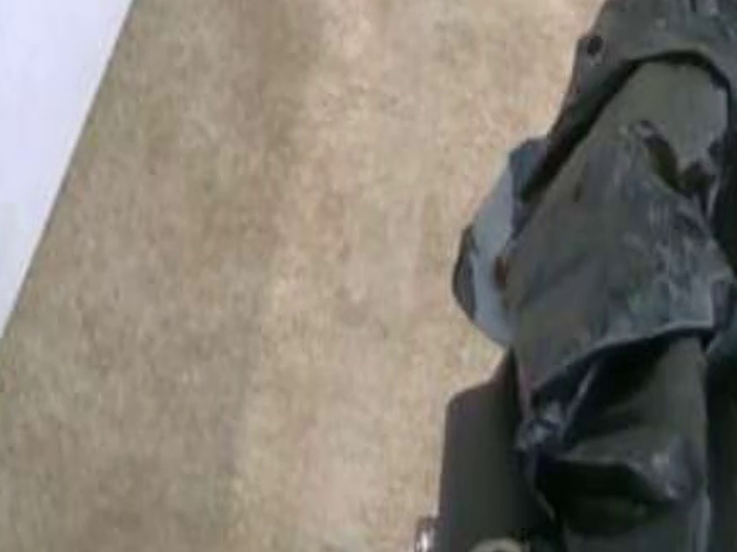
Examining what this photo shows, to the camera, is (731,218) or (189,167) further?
(189,167)

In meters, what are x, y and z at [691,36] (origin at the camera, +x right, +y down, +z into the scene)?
(0.049, -0.027, 0.121)

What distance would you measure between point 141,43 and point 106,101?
56mm

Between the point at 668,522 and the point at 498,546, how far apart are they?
20 mm

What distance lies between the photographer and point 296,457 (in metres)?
0.509

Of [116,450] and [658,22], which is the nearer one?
[658,22]

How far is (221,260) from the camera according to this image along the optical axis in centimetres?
57.9

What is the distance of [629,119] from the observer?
114 millimetres

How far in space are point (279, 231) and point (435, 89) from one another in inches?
7.55

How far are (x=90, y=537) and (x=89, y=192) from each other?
193mm

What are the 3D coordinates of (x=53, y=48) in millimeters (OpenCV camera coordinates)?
(-176, -96, 520)

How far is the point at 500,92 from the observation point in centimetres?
73.3

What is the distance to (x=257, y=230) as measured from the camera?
59.7 cm

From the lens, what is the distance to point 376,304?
58.2 centimetres

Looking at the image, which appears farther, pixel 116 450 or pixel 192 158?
pixel 192 158

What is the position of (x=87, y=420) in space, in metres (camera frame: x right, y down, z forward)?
(-0.157, 0.063, 0.500)

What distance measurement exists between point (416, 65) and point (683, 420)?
2.140 ft

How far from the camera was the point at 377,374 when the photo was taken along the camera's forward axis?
1.809 feet

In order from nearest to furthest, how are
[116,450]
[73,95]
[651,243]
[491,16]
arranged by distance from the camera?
[651,243]
[116,450]
[73,95]
[491,16]

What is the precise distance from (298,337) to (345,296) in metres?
0.044

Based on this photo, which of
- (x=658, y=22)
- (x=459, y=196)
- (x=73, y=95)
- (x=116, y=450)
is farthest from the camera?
(x=459, y=196)

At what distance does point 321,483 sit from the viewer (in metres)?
0.503

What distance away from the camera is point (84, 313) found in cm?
53.7
